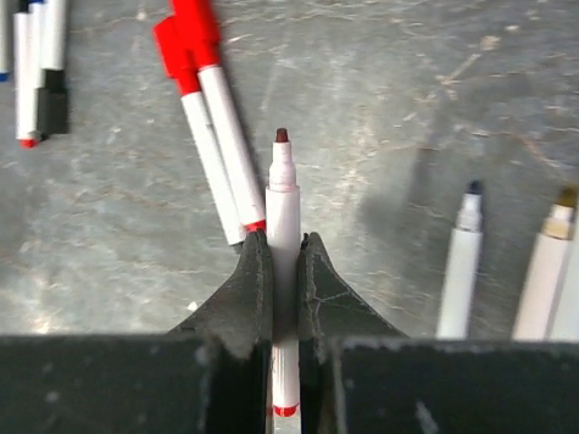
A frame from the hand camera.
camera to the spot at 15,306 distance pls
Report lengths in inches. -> ~11.7 inches
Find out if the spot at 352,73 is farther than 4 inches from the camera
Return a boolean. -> true
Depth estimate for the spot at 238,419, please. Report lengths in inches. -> ~1.8 inches
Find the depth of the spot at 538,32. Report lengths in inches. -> ~5.7 inches
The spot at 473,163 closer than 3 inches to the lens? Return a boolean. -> false
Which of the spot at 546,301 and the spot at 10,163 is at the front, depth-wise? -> the spot at 546,301
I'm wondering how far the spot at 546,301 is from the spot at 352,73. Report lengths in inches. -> ~4.0 inches
